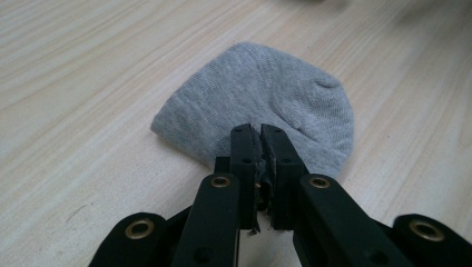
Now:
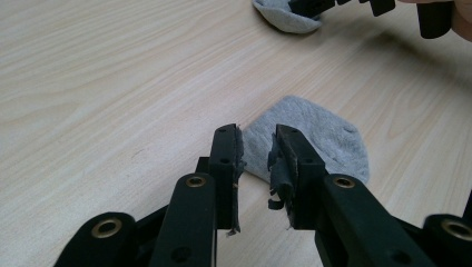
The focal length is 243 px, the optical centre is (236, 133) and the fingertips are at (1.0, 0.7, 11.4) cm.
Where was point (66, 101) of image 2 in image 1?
out of view
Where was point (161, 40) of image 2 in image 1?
[119, 28]
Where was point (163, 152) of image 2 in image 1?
[114, 208]
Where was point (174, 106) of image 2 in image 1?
[132, 129]
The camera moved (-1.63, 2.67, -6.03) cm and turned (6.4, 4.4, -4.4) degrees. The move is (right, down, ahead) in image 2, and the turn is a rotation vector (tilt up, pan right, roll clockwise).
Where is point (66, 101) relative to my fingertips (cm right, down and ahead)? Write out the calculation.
Match in image 1: out of view, so can't triangulate
Depth by eye ≈ 16.6 cm
Right of the camera ≈ -11.8 cm
Down from the camera ≈ -2.2 cm
From the fingertips = (right, down, depth) − fingertips = (-11.8, -2.2, 16.6) − (1.0, 0.7, 11.4) = (-12.8, -2.9, 5.2) cm
If I closed now, would that point be between the fingertips? no
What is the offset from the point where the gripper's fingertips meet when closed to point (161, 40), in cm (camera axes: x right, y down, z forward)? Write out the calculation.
Match in image 1: (119, 28)
Lens distortion: small
With the camera's turn undone = (119, 28) rotated by (-6.4, -4.4, 4.4) degrees = (108, 46)
Parallax in x = 108 − 161 = -53 px
Pixels from centre = 108 − 236 = -128 px
Depth = (focal length × move right − pixels from centre × move ahead) ÷ parallax = (243 × (-1.63) − (-128) × (-6.03)) ÷ (-53) = (-396.09 − 771.84) ÷ (-53) = -1167.93 ÷ (-53) = 22.0 cm
Right of the camera = (x − centre x) × depth ÷ focal length = (161 − 236) × 22.0 ÷ 243 = -6.8 cm
Down from the camera = (y − centre y) × depth ÷ focal length = (40 − 133) × 22.0 ÷ 243 = -8.4 cm
From the fingertips = (right, down, depth) − fingertips = (-6.8, -8.4, 22.0) − (1.0, 0.7, 11.4) = (-7.8, -9.1, 10.6) cm
If I closed now, would that point be between the fingertips? no
